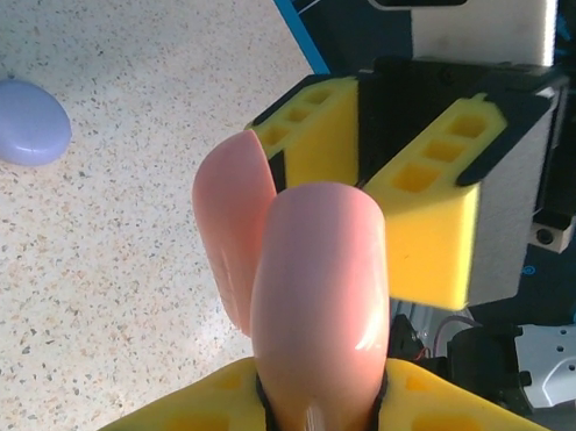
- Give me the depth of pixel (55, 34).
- I'd estimate 31.2 cm.
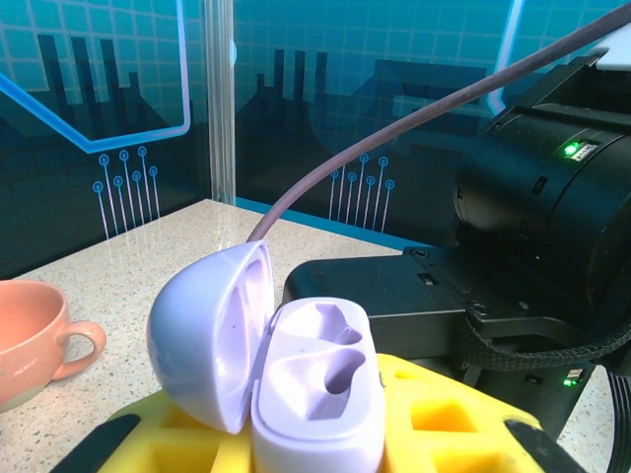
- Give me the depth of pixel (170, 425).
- I'd estimate 6.5 cm.
